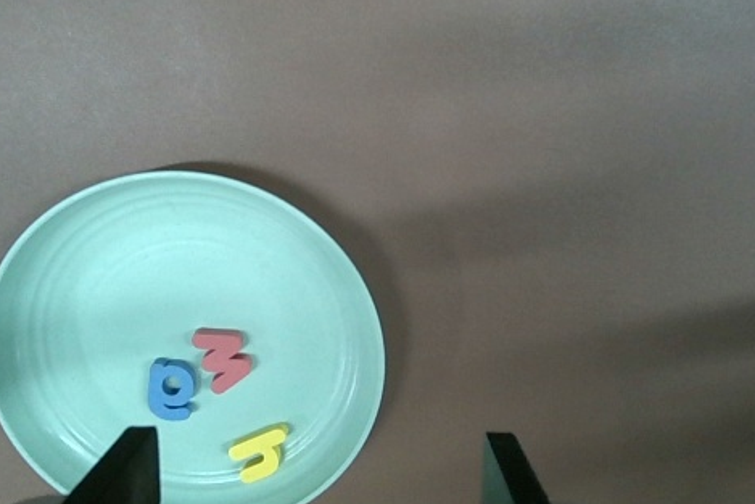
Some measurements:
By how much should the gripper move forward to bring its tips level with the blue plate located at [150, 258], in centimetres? About 15.7 centimetres.
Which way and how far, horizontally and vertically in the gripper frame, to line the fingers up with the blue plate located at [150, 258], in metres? Left: 0.097 metres, up: 0.035 metres.
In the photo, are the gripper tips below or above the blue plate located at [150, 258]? Below.
